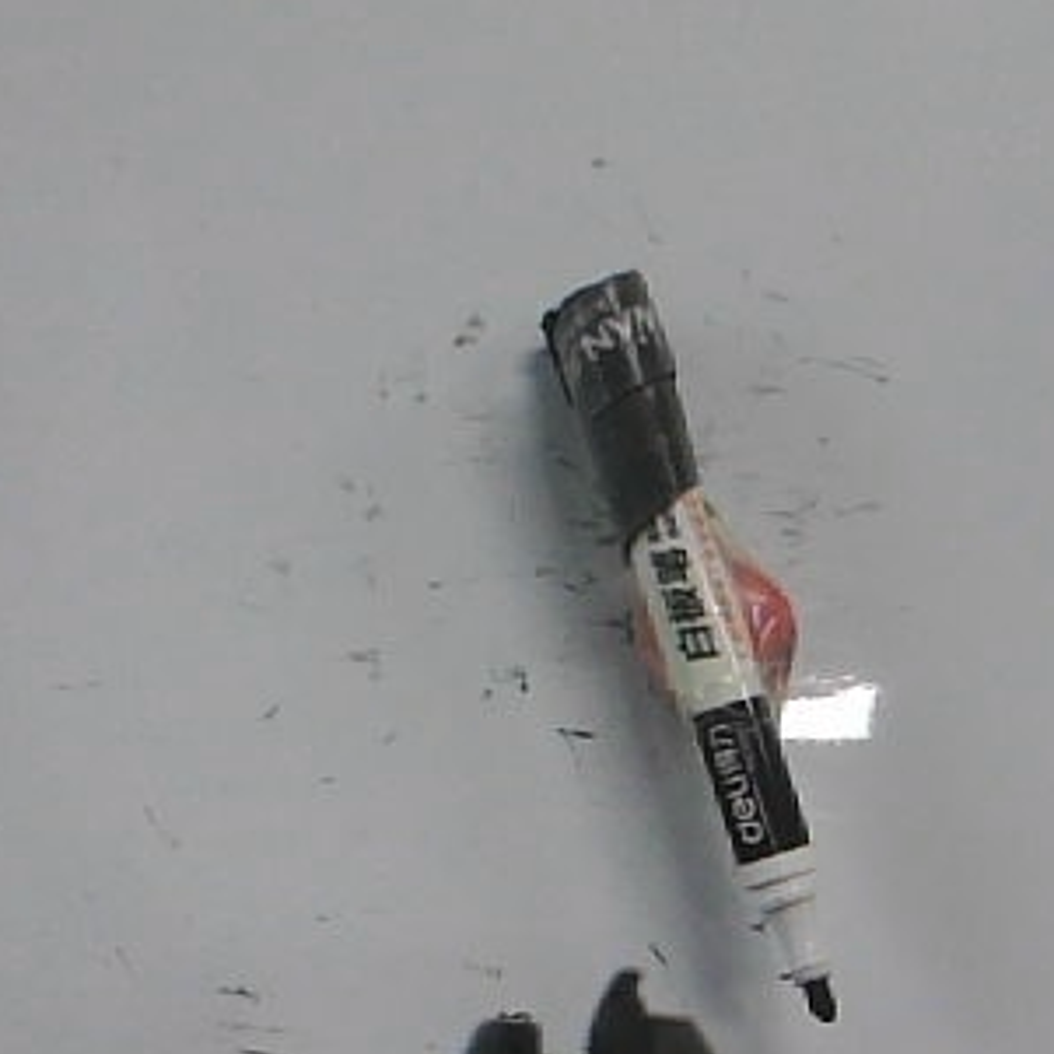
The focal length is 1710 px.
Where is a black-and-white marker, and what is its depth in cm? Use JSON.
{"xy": [695, 656], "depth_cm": 30.3}
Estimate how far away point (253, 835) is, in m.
0.330
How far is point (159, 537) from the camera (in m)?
0.334
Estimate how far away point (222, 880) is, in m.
0.330
